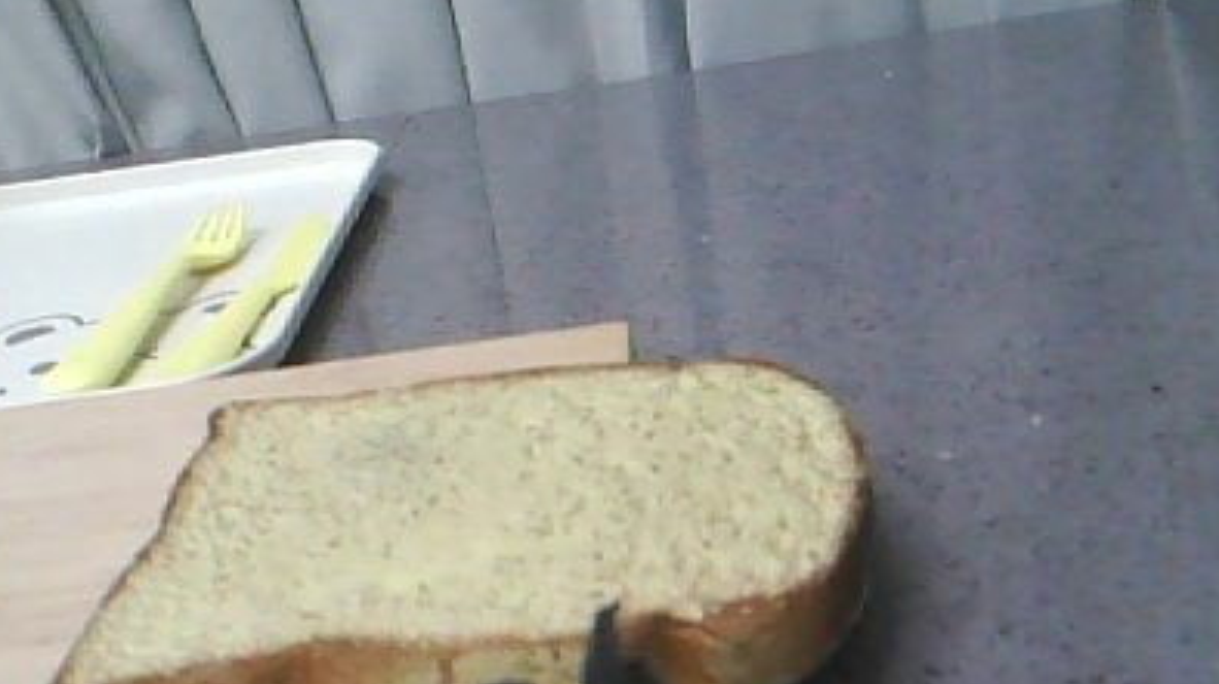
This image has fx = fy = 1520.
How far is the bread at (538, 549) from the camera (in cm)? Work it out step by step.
Real span ~ 14.1 cm
Opposite edges: (101, 604), (868, 509)
Apparent span = sqrt((868 - 101)**2 + (604 - 509)**2) = 773 px
Depth = focal length * real span / apparent span = 1520 * 14.1 / 773 = 27.7 cm
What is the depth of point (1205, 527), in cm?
30.7
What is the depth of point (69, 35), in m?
0.760
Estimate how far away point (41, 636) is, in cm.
31.1
